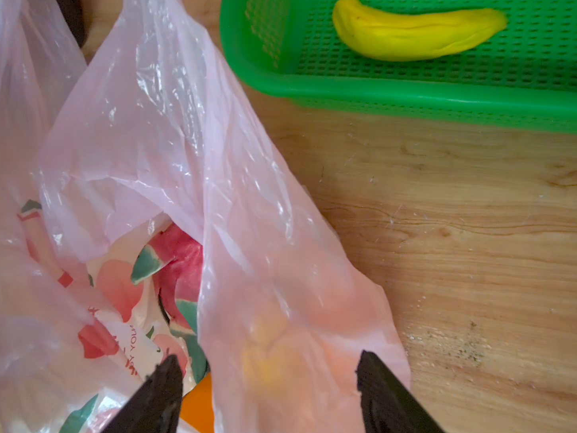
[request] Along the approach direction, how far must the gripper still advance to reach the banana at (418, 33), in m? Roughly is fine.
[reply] 0.23 metres.
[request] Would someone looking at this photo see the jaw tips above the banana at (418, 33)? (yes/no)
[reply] No.
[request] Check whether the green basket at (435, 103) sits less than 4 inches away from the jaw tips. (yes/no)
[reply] No.
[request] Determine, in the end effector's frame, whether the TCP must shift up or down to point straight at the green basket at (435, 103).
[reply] Up.
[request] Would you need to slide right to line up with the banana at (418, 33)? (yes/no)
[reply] Yes.
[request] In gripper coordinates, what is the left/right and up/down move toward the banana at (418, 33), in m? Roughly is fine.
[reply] Right 0.13 metres, then up 0.12 metres.
